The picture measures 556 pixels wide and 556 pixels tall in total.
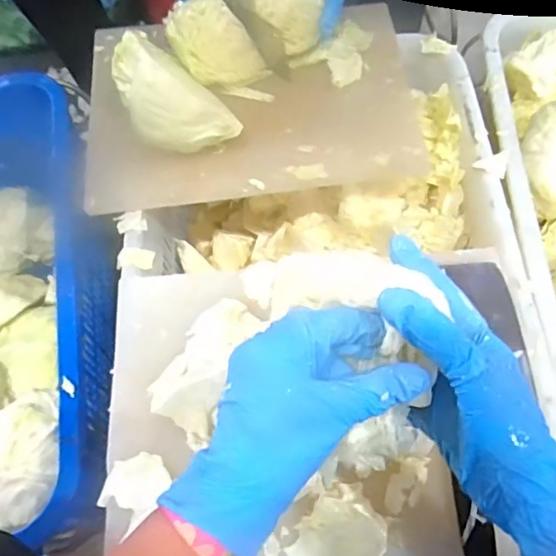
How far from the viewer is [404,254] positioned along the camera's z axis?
1.256 feet

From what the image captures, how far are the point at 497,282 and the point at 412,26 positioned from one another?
0.47 m

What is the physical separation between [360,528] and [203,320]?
231mm

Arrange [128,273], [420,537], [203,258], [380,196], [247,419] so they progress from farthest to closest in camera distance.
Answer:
1. [203,258]
2. [380,196]
3. [128,273]
4. [420,537]
5. [247,419]

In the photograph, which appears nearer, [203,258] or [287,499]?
[287,499]

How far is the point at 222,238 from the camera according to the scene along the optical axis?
0.82 m

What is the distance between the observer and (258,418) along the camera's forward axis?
0.30m

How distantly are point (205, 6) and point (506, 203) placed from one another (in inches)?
16.16

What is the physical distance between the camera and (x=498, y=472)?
294 millimetres

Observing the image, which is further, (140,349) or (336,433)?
(140,349)

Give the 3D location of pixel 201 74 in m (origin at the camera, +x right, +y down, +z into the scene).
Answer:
(-0.092, -0.247, 0.701)

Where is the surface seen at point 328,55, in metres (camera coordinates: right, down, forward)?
(0.065, -0.286, 0.737)

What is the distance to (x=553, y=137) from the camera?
65.5 cm

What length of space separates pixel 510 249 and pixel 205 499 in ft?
1.49

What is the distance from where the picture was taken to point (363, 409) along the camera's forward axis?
307 mm

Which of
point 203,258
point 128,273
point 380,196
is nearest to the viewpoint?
point 128,273

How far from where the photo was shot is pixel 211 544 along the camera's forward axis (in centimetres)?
28.6

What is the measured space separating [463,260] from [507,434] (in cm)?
34.0

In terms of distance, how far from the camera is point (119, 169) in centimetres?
69.4

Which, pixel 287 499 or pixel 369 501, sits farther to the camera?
pixel 369 501

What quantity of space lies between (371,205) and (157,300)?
294 mm

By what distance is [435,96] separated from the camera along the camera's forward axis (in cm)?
75.8

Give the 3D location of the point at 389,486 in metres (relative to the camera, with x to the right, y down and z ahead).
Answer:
(0.096, 0.179, 0.477)
